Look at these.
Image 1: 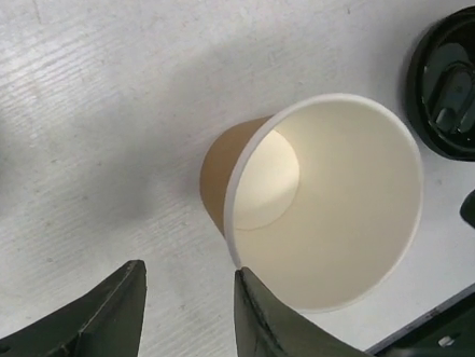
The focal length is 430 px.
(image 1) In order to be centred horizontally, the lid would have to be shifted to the left.
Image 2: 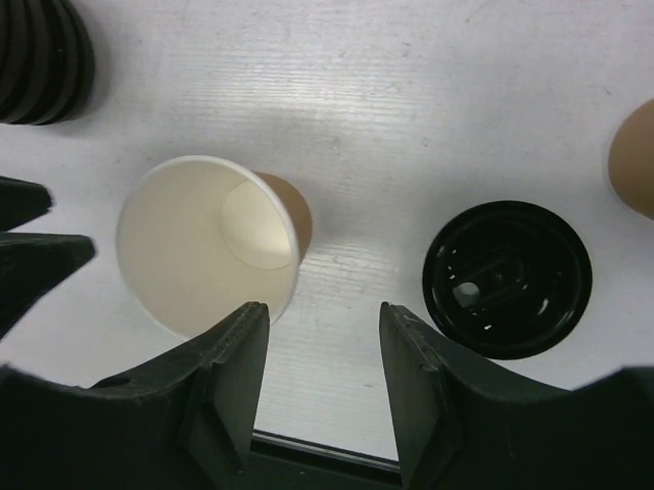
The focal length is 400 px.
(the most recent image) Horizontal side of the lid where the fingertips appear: left
